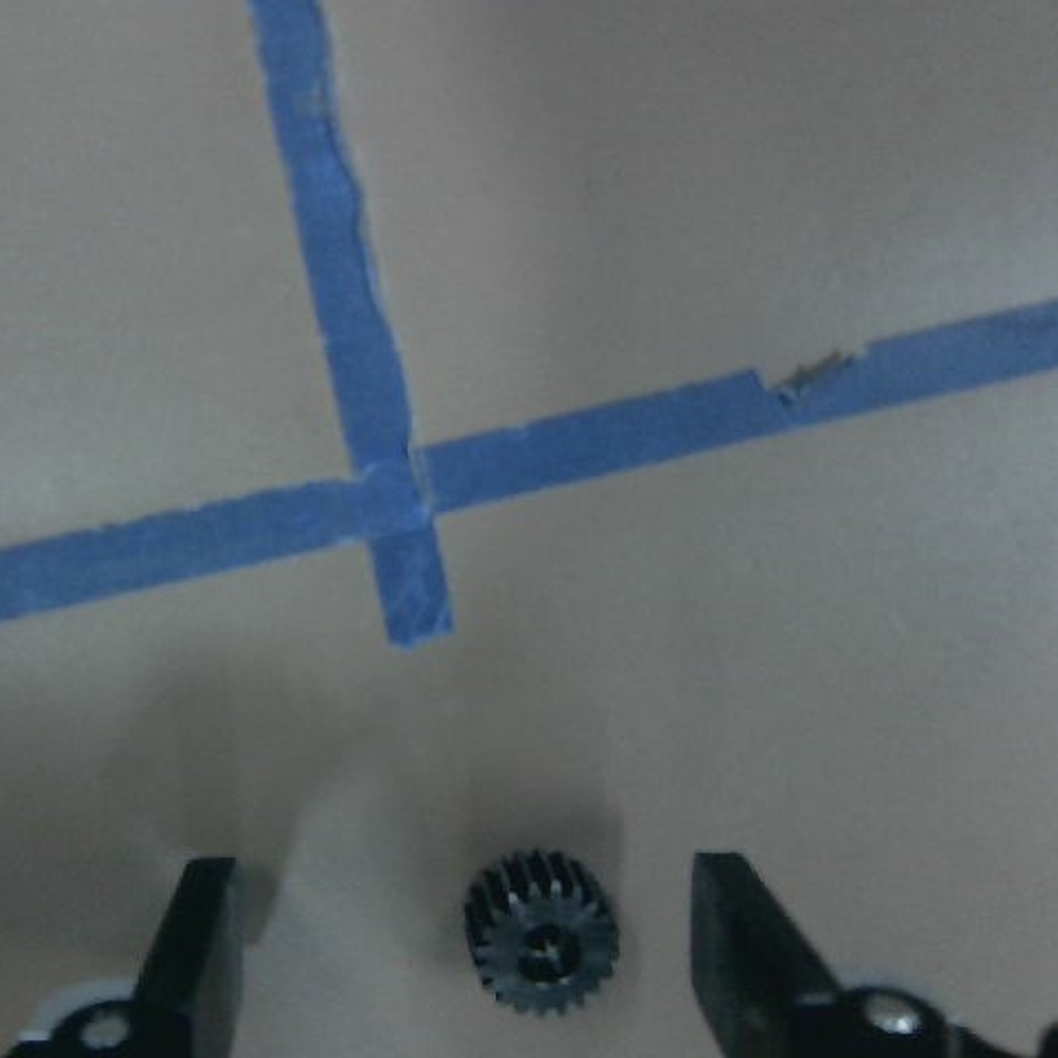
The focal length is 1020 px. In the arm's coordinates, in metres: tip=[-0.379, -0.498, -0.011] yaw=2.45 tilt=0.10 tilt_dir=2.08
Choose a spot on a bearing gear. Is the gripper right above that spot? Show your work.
Bearing gear: pixel (541, 926)
Where the gripper would land: (462, 899)
Offset right in the image ≈ 0.010 m
Offset up in the image ≈ 0.000 m
Image right, in the arm's axes = (cos(yaw), sin(yaw)) = (cos(2.45), sin(2.45)) = (-0.770, 0.638)
Image up, in the arm's axes = (-sin(yaw), cos(yaw)) = (-0.638, -0.770)
Move = offset right × image right + offset up × image up = 0.010 × (-0.770, 0.638) + 0.000 × (-0.638, -0.770) = (-0.008, 0.006) m
Target = tip + move = (-0.379, -0.498) + (-0.008, 0.006) = (-0.387, -0.492) m
Length of the move = √((-0.008)² + 0.006²) = 0.010 m
Lined up (within 0.02 m)? 0.010 < 0.02, so yes
